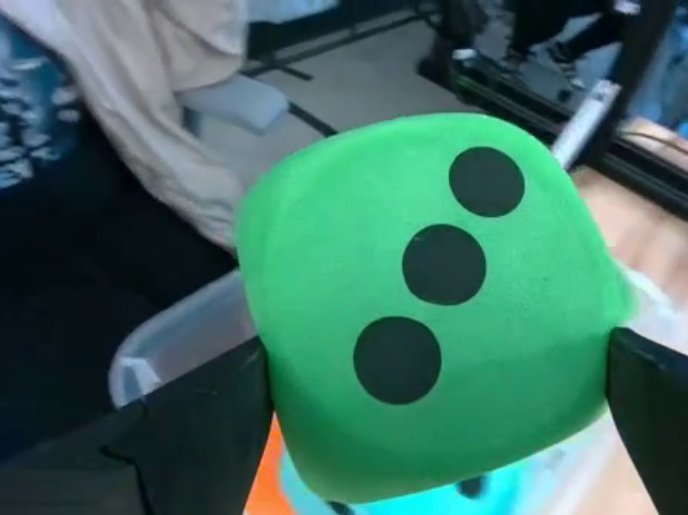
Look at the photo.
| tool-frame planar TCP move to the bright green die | Left 0.00 metres, up 0.02 metres. |
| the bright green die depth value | 0.10 metres. |
